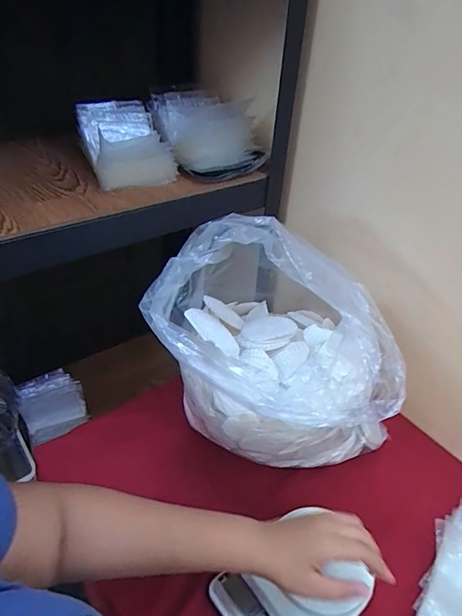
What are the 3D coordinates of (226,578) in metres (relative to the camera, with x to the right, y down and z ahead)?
(-0.005, 0.304, 0.489)

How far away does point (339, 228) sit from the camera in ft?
2.283

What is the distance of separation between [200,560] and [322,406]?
0.189 m

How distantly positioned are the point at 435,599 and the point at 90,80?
88.6 centimetres

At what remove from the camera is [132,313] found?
992 mm

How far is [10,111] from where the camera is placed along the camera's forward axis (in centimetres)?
81.6

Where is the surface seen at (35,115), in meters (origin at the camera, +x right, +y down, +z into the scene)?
(-0.367, -0.363, 0.848)

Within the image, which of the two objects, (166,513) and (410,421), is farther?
(410,421)

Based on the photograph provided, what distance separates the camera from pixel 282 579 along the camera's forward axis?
406mm

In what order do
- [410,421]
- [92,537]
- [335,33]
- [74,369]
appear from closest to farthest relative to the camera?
[92,537], [335,33], [410,421], [74,369]

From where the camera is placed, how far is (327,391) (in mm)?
456

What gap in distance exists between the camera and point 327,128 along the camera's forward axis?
26.90 inches

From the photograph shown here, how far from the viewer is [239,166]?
0.651 m

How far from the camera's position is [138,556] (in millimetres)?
411

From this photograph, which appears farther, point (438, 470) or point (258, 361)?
point (438, 470)

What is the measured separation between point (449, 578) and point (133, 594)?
360 mm

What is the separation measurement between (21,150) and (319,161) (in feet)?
1.479

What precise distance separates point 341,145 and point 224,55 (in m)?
0.237

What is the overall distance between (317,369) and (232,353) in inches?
3.79

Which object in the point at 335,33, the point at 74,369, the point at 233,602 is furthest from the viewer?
the point at 74,369

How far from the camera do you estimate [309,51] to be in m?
0.644

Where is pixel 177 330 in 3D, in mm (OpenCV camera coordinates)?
(-56, 24, 469)
